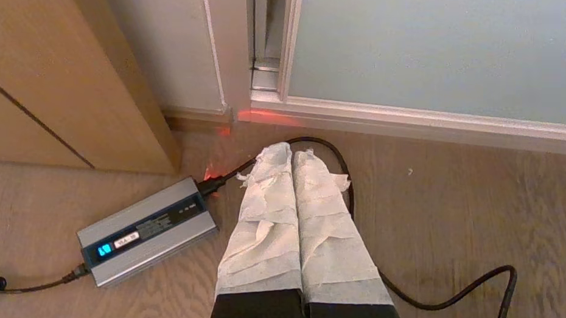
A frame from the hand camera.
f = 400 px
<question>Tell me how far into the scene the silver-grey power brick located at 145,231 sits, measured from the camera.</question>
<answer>0.666 m</answer>
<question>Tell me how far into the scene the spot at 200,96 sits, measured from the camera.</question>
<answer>0.702 m</answer>
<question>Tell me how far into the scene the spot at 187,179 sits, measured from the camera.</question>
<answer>0.704 m</answer>
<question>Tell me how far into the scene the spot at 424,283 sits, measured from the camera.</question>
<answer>0.734 m</answer>
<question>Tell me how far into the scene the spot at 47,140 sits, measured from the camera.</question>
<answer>0.605 m</answer>
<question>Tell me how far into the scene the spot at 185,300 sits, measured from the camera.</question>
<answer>0.687 m</answer>
